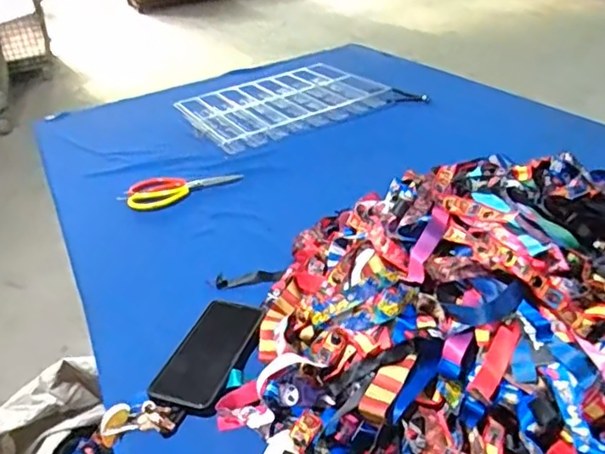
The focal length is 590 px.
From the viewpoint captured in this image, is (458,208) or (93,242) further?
(93,242)

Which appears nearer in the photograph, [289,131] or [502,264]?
[502,264]

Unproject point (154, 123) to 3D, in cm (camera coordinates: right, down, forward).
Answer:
(-36.1, -25.2, 142.6)

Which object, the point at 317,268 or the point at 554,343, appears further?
the point at 317,268

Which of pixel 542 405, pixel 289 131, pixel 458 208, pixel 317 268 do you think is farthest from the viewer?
pixel 289 131

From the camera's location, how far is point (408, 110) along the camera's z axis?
53.26 inches

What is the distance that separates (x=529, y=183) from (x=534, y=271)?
138mm

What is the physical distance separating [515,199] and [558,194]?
6.0 cm

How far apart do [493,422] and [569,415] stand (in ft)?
0.212

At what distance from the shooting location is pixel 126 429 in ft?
2.031

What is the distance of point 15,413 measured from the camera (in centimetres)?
106.8

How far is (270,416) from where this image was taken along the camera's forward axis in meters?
0.585

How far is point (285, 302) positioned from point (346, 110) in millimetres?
726

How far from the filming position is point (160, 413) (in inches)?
24.22

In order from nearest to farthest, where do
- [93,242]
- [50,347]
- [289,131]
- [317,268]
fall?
1. [317,268]
2. [93,242]
3. [289,131]
4. [50,347]

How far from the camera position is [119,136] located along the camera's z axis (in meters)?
1.393

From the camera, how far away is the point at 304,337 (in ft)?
2.252

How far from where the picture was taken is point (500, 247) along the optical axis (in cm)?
60.3

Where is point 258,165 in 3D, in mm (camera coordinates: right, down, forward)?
(-90, -127, 1208)

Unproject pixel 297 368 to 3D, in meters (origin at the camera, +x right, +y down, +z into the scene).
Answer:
(-0.005, 0.147, 0.609)

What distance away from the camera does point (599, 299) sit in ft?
1.906

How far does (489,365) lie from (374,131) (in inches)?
32.35

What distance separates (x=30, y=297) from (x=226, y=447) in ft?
5.526
